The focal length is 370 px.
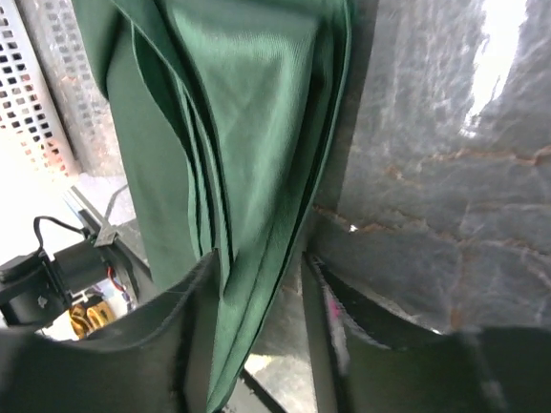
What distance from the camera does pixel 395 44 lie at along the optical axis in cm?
9.0

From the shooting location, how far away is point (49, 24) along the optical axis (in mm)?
317

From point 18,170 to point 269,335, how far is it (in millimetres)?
359

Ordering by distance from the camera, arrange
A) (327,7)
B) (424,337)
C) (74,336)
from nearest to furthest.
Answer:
(424,337), (327,7), (74,336)

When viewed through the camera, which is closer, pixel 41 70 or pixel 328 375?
pixel 328 375

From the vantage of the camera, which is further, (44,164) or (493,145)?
(44,164)

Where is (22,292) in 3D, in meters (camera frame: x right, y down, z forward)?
(-0.296, 0.100, 0.423)

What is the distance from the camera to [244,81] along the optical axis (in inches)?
4.98

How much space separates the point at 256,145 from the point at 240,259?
0.178 feet

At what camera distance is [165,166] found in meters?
0.219

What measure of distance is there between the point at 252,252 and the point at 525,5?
11.8 centimetres

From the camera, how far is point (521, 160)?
0.259 feet

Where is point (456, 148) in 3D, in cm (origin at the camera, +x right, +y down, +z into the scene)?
(4.3, -1.4, 8.9)

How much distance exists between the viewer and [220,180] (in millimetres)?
173

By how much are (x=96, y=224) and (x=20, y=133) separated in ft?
0.563

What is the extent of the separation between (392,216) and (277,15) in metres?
0.067

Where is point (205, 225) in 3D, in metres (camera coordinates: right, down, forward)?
(-0.038, 0.010, 0.201)

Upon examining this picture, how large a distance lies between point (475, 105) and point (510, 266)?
1.55 inches

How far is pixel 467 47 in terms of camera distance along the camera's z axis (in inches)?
3.09

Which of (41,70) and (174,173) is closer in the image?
(174,173)

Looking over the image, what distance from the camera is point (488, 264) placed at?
94 mm

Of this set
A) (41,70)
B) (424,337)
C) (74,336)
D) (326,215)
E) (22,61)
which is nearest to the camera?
(424,337)

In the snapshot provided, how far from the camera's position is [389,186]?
108 millimetres
